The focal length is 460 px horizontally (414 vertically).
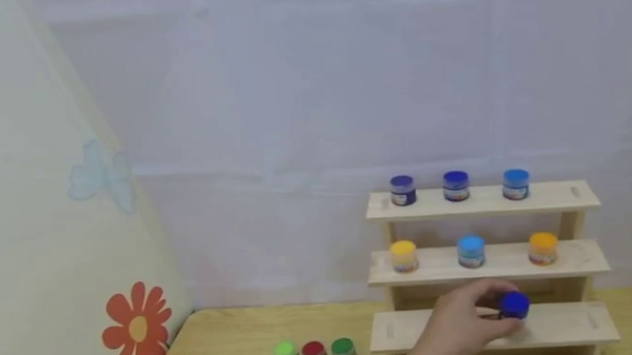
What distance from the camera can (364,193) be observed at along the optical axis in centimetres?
64.6

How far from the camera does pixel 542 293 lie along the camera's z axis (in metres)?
0.645

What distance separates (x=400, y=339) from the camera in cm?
54.4

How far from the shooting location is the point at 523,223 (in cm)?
64.5

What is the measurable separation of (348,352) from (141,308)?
1.014 ft

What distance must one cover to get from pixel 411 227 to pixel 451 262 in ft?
0.414

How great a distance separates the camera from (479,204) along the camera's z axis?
572 millimetres

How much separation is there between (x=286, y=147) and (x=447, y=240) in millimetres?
271

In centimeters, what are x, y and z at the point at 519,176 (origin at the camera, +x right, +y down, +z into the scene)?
(25.9, -0.4, 56.4)

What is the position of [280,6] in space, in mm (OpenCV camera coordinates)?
(-33, -204, 561)

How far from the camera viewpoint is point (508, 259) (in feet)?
1.774

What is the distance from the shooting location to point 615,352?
543 millimetres

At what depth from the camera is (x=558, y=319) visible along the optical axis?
502mm

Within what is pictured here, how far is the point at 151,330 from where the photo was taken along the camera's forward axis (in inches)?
29.21

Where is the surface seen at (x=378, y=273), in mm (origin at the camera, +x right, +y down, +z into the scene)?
(77, 133, 575)
